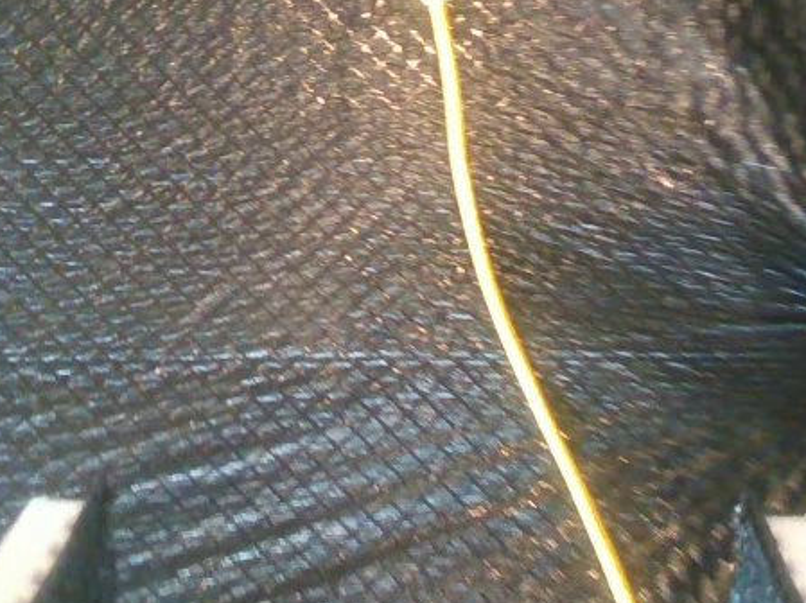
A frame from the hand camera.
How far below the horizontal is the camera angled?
Approx. 85 degrees
